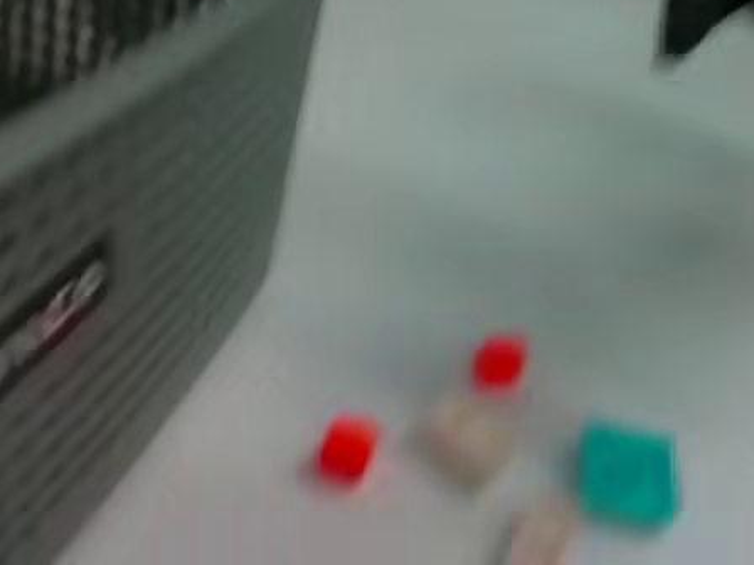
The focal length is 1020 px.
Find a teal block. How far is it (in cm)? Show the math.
Pixel: (630, 481)
Endpoints: (579, 463), (679, 488)
Size in the image = sqrt((679 - 579)^2 + (488 - 463)^2) = 103 px
Physical size: about 3.4 cm
Distance from the camera = focal length * physical size / size in the image = 1020 * 3.4 / 103 = 33.7 cm
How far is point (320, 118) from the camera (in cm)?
51.5
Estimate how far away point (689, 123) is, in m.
0.612
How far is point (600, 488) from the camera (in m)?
0.341
